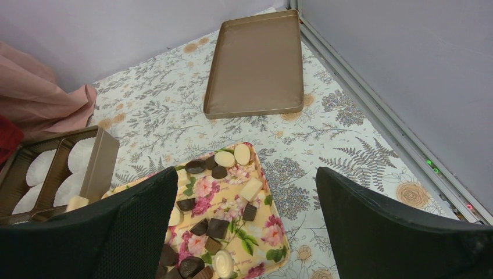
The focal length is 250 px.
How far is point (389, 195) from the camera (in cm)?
36.3
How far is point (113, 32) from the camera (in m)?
0.608
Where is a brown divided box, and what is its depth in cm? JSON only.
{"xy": [14, 187], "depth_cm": 49.4}
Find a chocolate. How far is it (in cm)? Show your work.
Location: (218, 225)
Edges: (215, 238), (219, 220)
Span in the image = sqrt((219 - 215)**2 + (238 - 220)**2) = 18 px
Physical span ~ 2.6 cm
Depth = focal length * physical span / span in the image = 250 * 2.6 / 18 = 36.1 cm
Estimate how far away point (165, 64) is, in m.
0.652
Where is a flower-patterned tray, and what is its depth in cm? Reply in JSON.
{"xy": [256, 242], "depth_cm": 36.5}
